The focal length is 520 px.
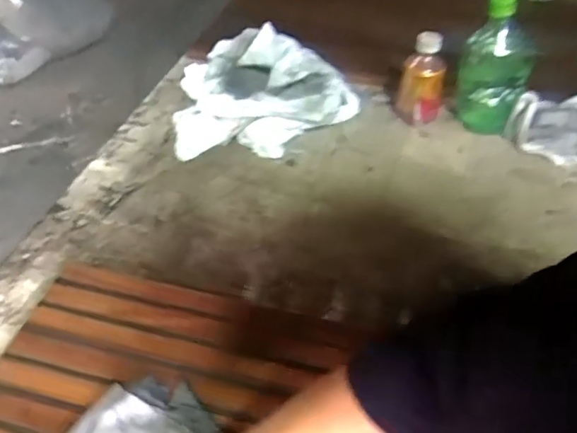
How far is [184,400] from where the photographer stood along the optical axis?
1.590 ft

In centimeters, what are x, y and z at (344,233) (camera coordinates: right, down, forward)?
(7.1, 2.2, 65.4)

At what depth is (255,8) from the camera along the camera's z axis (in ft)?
4.022

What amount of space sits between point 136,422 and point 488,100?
652mm

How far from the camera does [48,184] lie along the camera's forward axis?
2.041 m

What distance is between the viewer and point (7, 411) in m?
0.493

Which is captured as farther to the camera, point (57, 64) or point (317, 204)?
point (57, 64)

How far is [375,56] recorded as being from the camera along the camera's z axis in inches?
40.42

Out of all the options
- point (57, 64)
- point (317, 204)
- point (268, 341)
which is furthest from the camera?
point (57, 64)

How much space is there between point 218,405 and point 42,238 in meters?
0.335

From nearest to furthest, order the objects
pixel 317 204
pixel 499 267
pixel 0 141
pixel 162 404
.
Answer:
pixel 162 404, pixel 499 267, pixel 317 204, pixel 0 141

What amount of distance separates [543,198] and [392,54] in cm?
46.0

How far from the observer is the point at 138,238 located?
0.655 metres

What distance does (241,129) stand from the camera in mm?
770

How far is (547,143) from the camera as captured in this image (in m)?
0.762

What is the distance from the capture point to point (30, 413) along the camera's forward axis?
1.615 ft

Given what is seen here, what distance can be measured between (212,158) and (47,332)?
0.330m

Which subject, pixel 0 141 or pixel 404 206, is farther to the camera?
pixel 0 141

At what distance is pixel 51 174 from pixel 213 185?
5.133 feet

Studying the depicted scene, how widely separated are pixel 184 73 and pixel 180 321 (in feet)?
1.574

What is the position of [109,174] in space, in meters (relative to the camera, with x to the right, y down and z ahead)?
(-0.255, -0.060, 0.743)

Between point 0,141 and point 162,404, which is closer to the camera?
point 162,404

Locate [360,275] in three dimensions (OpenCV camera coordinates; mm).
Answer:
(84, 69, 606)
